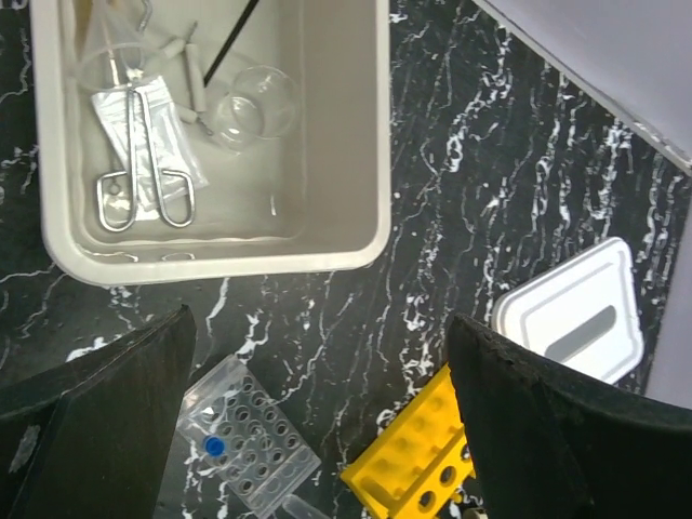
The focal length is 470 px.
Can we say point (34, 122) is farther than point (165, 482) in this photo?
No

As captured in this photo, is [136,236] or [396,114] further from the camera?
[396,114]

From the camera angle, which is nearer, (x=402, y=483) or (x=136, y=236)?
(x=136, y=236)

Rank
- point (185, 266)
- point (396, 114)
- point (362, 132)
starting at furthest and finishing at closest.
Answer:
1. point (396, 114)
2. point (362, 132)
3. point (185, 266)

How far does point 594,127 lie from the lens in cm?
68.8

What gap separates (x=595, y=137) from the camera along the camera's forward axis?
2.263 feet

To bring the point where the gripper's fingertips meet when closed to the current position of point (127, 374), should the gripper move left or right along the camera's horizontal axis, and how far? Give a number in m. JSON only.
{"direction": "left", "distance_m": 0.038}

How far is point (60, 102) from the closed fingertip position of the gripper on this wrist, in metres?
0.185

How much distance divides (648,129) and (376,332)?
58.5 cm

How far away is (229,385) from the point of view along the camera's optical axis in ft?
1.404

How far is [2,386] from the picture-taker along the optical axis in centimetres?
33.8

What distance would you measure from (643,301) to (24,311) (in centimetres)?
85.7

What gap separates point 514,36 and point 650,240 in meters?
0.424

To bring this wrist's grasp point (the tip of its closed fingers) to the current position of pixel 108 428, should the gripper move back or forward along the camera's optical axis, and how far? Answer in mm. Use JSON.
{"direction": "back", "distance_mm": 59}

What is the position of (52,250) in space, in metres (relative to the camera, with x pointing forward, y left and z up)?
(0.230, 0.150, 0.005)

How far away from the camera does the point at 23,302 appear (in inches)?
13.48

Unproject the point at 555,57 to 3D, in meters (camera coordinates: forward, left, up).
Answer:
(0.635, -0.279, 0.270)

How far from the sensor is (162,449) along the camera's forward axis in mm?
121

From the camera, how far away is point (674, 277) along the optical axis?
32.52 inches

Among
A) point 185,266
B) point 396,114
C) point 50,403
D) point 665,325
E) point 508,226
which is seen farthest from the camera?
point 665,325

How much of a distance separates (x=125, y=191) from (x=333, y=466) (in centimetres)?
34.4

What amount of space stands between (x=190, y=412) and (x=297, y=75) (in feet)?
1.033

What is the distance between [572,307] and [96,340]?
1.946 ft

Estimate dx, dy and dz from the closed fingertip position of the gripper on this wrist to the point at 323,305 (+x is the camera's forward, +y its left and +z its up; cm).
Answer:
(32.8, 1.4, -2.8)

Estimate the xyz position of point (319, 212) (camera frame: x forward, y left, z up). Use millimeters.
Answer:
(396, 23, 40)

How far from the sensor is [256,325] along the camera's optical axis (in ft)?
1.445

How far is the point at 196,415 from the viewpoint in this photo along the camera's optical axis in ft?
1.356
